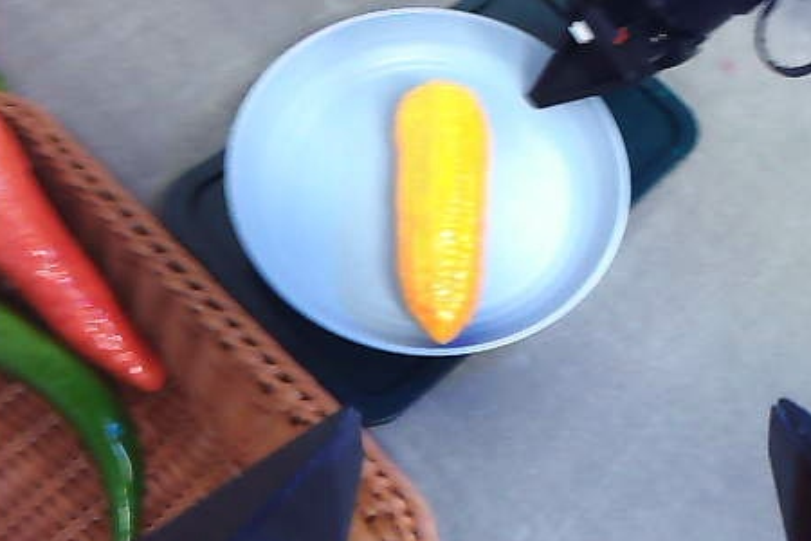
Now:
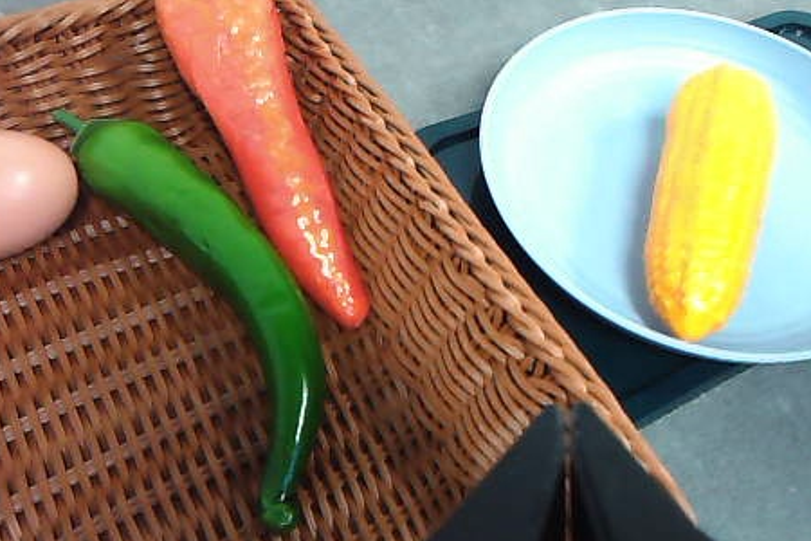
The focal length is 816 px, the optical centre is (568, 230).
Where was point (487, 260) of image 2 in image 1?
[246, 340]
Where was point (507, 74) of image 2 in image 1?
[246, 114]
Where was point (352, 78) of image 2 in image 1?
[93, 187]
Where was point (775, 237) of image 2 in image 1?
[510, 212]
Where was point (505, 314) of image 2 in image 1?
[265, 385]
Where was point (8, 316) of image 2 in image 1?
out of view
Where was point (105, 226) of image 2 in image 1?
out of view
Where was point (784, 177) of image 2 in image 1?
[516, 151]
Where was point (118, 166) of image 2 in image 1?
out of view
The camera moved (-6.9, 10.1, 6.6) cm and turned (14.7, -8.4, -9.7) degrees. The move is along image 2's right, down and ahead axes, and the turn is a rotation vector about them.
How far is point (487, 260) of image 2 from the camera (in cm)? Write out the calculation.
Same point in image 1: (246, 340)
Lens distortion: small
With the camera's turn undone = (246, 340) rotated by (-14.7, 8.4, 9.7) degrees = (331, 506)
Disparity in y = 506 - 260 = 246 px
Pixels from centre = 506 - 230 = 276 px
Depth = (focal length * move down - pixels from centre * move ahead) / disparity = (816 * 10.1 - 276 * 6.6) / 246 = (8241.6 - 1821.6) / 246 = 6420 / 246 = 26.1 cm
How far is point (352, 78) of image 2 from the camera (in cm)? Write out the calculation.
Same point in image 1: (93, 187)
Lens distortion: small
With the camera's turn undone = (93, 187) rotated by (-14.7, 8.4, 9.7) degrees = (234, 328)
Disparity in y = 328 - 78 = 250 px
Pixels from centre = 328 - 230 = 98 px
Depth = (focal length * move down - pixels from centre * move ahead) / disparity = (816 * 10.1 - 98 * 6.6) / 250 = (8241.6 - 646.8) / 250 = 7594.8 / 250 = 30.4 cm
